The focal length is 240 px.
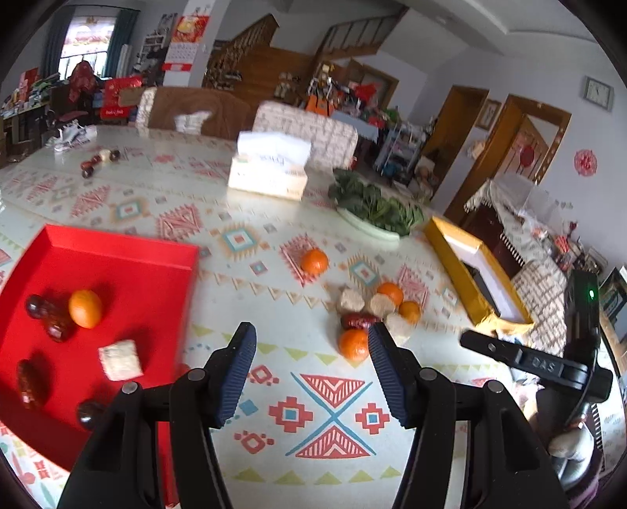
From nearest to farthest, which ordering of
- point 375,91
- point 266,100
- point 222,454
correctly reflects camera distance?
point 222,454 < point 375,91 < point 266,100

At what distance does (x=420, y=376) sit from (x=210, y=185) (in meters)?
0.427

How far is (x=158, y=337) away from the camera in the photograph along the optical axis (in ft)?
0.572

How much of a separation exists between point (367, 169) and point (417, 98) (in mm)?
2161

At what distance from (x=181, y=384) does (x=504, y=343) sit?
22.2 cm

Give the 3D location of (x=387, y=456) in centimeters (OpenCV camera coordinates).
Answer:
(6.8, 17.6, 15.9)

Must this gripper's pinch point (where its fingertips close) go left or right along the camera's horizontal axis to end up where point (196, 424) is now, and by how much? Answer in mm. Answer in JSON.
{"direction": "left", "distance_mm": 31}

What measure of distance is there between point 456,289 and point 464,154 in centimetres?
294.5

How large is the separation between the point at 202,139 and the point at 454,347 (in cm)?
75.4

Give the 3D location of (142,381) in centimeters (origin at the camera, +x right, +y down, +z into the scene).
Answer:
(-13.6, 9.4, 14.0)

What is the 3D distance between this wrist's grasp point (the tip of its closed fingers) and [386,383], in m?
0.058

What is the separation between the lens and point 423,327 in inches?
11.93

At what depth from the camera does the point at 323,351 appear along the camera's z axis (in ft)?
0.754

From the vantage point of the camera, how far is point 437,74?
9.868 ft

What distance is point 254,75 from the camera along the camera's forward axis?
2.833m

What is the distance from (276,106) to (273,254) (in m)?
0.723

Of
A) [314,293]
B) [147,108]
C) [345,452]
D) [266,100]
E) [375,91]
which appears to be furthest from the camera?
[266,100]

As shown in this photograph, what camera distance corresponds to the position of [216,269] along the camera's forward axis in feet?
0.853

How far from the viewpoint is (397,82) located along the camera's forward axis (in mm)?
3505

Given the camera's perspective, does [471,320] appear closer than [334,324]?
No

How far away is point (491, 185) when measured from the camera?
140.5 cm

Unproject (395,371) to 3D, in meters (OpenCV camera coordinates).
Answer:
(0.030, 0.038, 0.076)

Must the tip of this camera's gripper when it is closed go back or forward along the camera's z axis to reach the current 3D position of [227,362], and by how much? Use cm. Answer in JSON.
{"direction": "back", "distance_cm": 5.0}

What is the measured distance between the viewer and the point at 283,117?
77.3 cm

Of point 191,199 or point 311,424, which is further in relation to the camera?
point 191,199

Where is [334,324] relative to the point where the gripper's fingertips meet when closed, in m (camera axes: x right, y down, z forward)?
(0.024, 0.032, 0.130)
